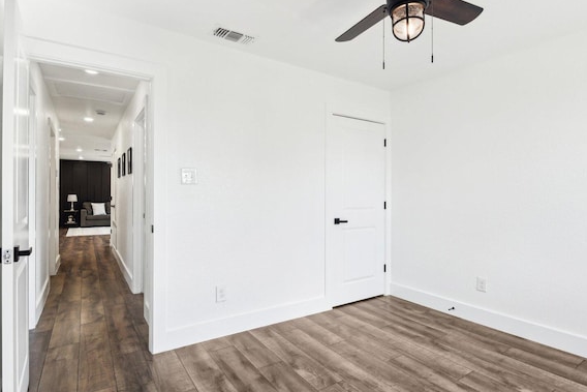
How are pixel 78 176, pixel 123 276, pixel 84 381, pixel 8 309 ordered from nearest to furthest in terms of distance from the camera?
pixel 8 309, pixel 84 381, pixel 123 276, pixel 78 176

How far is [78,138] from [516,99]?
8328mm

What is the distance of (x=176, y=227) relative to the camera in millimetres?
2651

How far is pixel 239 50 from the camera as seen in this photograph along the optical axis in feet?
9.69

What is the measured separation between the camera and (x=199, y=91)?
2.77 metres

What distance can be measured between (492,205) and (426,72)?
4.87 ft

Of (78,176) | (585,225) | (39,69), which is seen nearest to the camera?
(585,225)

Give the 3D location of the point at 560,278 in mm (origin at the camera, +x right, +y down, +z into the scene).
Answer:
(2146, 665, 2682)

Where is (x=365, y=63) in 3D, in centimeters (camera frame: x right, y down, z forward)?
(70, -128, 325)

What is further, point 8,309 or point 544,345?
point 544,345

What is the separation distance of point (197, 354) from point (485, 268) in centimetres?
268

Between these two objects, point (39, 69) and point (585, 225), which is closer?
point (585, 225)

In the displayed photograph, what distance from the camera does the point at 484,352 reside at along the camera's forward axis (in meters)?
2.59

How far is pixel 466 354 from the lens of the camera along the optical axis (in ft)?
8.38

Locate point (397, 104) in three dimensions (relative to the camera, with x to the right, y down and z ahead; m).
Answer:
(1.25, -1.09, 4.02)

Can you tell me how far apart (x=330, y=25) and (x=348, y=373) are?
2514mm

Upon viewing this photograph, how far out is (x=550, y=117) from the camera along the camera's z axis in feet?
9.01

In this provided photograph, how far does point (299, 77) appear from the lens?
11.0 ft

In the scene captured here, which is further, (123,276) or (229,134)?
(123,276)

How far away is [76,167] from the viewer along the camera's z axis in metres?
12.1

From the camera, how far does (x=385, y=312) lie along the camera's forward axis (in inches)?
136

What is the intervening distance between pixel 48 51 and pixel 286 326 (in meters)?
2.81

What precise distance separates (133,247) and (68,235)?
685 cm
